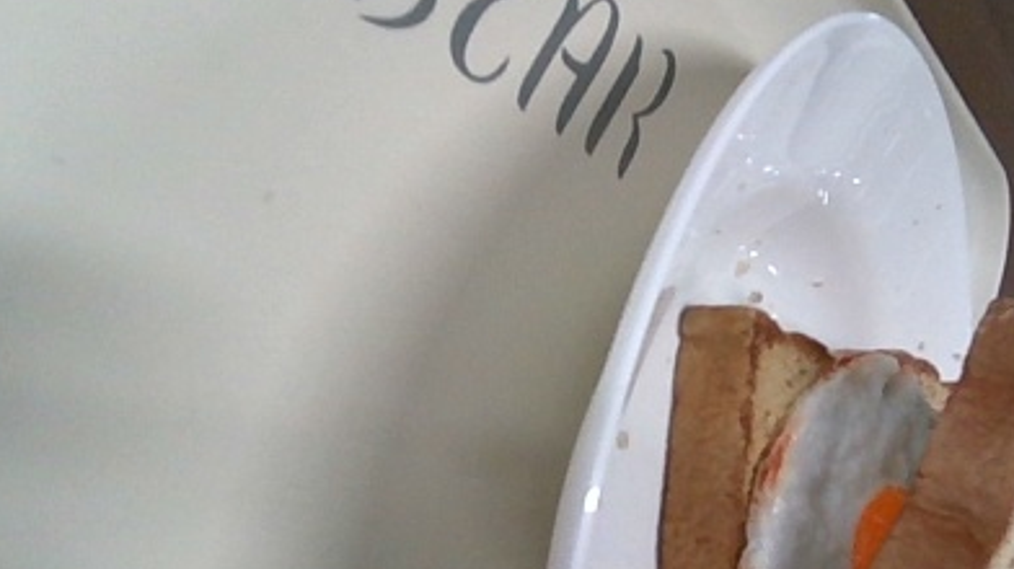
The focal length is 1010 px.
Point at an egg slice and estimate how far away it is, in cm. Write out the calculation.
Pixel: (834, 528)
Edge pixels: (751, 508), (854, 562)
Span in pixels = √((854 − 751)² + (562 − 508)²) = 116 px
Physical span ≈ 2.3 cm
Distance from the camera = focal length × physical span ÷ span in pixels = 1010 × 2.3 ÷ 116 = 20.0 cm
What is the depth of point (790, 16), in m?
0.248
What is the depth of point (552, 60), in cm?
18.2
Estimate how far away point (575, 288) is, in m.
0.200
